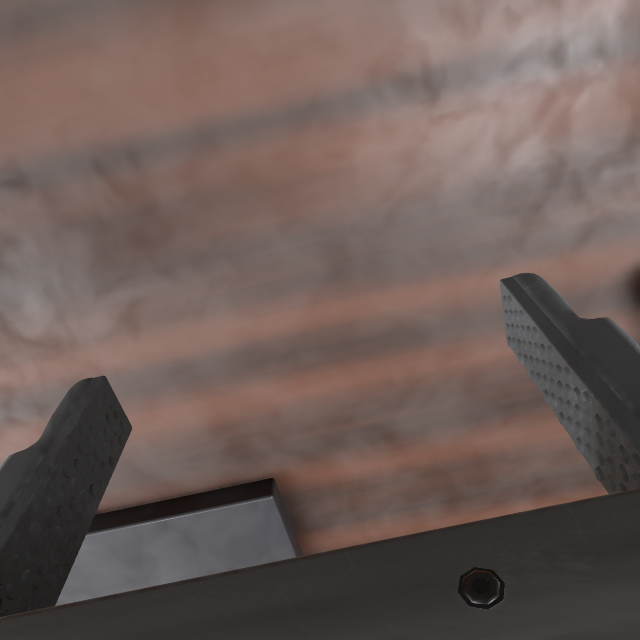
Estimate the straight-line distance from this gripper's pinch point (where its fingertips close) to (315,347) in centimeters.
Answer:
16.4

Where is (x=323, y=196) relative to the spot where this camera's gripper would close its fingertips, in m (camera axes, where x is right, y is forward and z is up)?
(0.006, 0.124, 0.073)

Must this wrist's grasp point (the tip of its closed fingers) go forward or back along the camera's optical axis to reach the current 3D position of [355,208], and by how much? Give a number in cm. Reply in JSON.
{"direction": "forward", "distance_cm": 12.7}

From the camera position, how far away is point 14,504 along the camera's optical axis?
0.369ft

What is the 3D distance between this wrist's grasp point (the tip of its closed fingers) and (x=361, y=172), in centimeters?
14.8

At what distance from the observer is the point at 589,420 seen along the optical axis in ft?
0.331

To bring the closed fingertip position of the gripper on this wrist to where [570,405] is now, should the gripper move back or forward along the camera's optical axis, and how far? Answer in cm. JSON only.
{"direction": "back", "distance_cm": 4.4}

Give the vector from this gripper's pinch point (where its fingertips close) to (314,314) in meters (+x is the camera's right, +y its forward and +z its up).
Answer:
(0.001, 0.155, 0.014)

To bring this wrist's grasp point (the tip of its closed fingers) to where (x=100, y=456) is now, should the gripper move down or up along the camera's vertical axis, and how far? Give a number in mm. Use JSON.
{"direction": "down", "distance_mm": 24}

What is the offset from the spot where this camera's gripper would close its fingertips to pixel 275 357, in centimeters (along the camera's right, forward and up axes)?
(-2.2, 16.7, -1.1)

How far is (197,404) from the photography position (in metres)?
0.335

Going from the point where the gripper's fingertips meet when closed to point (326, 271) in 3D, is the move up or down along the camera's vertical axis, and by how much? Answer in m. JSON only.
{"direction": "up", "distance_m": 0.037}

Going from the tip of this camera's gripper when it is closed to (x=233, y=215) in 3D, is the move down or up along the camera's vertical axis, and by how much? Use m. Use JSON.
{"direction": "up", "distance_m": 0.064}

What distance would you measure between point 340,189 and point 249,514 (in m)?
0.214

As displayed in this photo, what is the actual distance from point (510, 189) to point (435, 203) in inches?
1.51

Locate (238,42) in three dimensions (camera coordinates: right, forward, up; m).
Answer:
(-0.036, 0.245, 0.124)

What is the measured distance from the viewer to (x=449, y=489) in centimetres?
37.2

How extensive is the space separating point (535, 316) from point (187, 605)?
9.4cm

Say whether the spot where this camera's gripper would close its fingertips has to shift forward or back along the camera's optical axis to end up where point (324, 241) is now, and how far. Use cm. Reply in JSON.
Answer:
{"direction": "forward", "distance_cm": 13.5}

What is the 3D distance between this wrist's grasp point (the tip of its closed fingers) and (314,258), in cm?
14.6
